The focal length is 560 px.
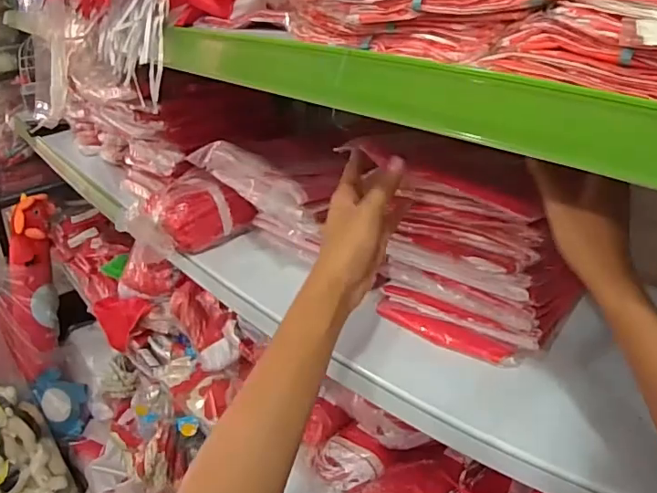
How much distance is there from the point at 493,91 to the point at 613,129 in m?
0.076

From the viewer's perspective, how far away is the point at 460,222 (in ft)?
1.757

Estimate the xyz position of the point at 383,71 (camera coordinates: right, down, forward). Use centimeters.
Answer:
(3.5, -11.7, 36.4)

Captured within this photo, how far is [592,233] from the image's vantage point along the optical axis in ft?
1.190

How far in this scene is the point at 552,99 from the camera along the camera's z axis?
0.282 metres

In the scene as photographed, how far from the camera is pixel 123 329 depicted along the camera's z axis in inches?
47.15

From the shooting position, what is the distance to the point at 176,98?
826mm

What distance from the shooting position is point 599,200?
0.384 metres

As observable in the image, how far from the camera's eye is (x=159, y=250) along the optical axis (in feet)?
2.339

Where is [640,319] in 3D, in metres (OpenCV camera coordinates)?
(0.201, 0.055, 0.329)

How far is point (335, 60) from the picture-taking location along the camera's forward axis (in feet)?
1.299

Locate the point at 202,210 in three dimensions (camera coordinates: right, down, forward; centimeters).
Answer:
(-16.8, -4.3, 73.6)

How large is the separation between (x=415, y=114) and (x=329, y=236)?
5.43 inches

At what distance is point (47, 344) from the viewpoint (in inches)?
60.21
